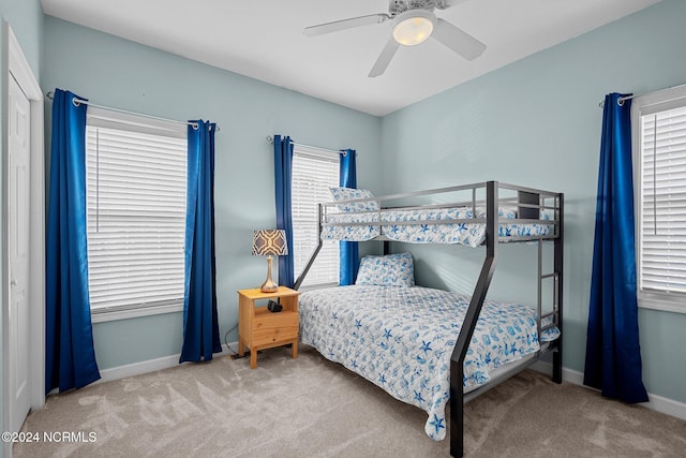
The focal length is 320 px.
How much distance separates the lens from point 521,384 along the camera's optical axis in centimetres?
252

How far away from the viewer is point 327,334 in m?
2.79

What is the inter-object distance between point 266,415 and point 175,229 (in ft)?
5.65

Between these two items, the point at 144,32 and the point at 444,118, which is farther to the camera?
the point at 444,118

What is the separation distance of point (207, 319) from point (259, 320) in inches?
18.4

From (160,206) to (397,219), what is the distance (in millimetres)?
2010

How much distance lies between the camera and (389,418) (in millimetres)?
2045

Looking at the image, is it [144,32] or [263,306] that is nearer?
[144,32]

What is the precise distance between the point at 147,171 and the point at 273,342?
1.82 m

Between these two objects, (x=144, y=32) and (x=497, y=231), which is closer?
(x=497, y=231)

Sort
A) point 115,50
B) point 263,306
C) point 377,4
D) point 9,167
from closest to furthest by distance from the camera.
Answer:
1. point 9,167
2. point 377,4
3. point 115,50
4. point 263,306

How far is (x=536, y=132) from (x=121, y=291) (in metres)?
3.69

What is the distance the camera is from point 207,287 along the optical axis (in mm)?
2828

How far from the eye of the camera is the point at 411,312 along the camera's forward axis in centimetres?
247

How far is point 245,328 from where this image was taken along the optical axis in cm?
291

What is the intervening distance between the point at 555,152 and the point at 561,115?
30 centimetres

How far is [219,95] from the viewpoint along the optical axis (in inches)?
120

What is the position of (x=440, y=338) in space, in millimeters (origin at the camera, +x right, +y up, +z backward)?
(582, -656, -1947)

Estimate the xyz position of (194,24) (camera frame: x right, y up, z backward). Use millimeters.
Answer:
(-1095, 1510, -2395)

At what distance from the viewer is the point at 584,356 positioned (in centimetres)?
252

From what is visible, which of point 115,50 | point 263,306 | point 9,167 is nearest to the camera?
point 9,167

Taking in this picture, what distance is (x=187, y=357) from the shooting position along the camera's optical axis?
2781mm

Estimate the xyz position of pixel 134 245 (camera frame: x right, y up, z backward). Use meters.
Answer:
(-1.71, -0.13, -2.66)
